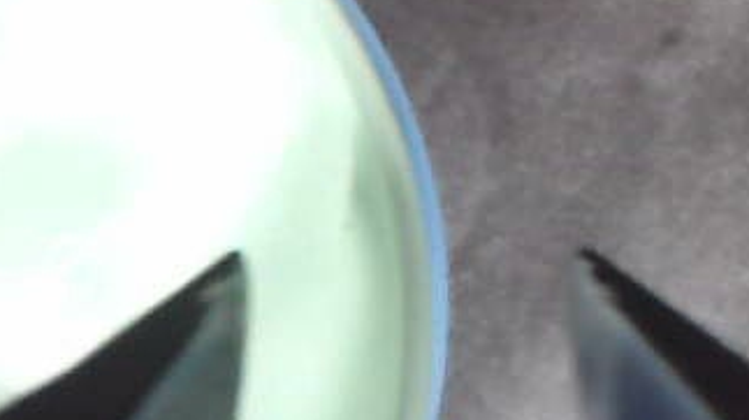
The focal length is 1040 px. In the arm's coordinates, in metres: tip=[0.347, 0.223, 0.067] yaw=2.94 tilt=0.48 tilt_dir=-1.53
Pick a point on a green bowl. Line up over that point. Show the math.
Green bowl: at (1, 196)
Going straight down, the gripper lands at: (411, 277)
Offset right in the image ≈ -0.079 m
Offset up in the image ≈ 0.008 m
Image right, in the arm's axes = (cos(yaw), sin(yaw)) = (cos(2.94), sin(2.94)) = (-0.980, 0.200)
Image up, in the arm's axes = (-sin(yaw), cos(yaw)) = (-0.200, -0.980)
Move = offset right · image right + offset up · image up = -0.079 · (-0.980, 0.200) + 0.008 · (-0.200, -0.980) = (0.076, -0.024) m
Target = tip + move = (0.347, 0.223) + (0.076, -0.024) = (0.423, 0.199) m
Length of the move = √(0.076² + (-0.024)²) = 0.080 m
Lined up already (within 0.02 m)? 0.080 ≥ 0.02, so no
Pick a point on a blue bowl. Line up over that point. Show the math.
Blue bowl: at (432, 258)
Going straight down, the gripper lands at: (411, 277)
Offset right in the image ≈ 0.003 m
Offset up in the image ≈ 0.003 m
Image right, in the arm's axes = (cos(yaw), sin(yaw)) = (cos(2.94), sin(2.94)) = (-0.980, 0.200)
Image up, in the arm's axes = (-sin(yaw), cos(yaw)) = (-0.200, -0.980)
Move = offset right · image right + offset up · image up = 0.003 · (-0.980, 0.200) + 0.003 · (-0.200, -0.980) = (-0.004, -0.002) m
Target = tip + move = (0.347, 0.223) + (-0.004, -0.002) = (0.343, 0.221) m
Length of the move = √((-0.004)² + (-0.002)²) = 0.004 m
Lined up already (within 0.02 m)? 0.004 < 0.02, so yes
